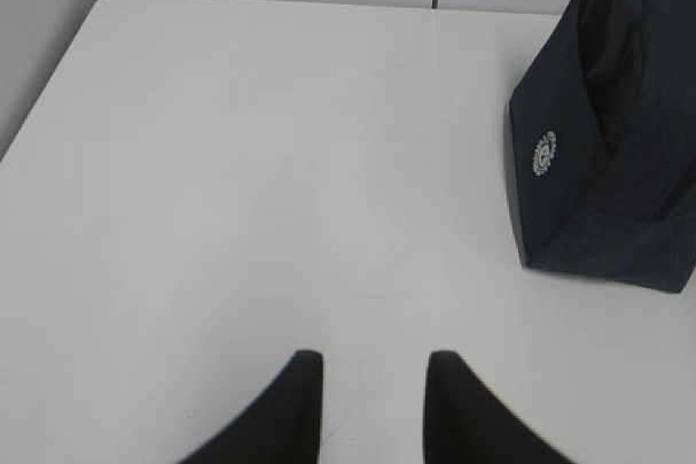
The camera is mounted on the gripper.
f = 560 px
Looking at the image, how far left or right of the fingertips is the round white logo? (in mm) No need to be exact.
right 137
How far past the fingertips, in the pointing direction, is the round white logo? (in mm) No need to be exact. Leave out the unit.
351
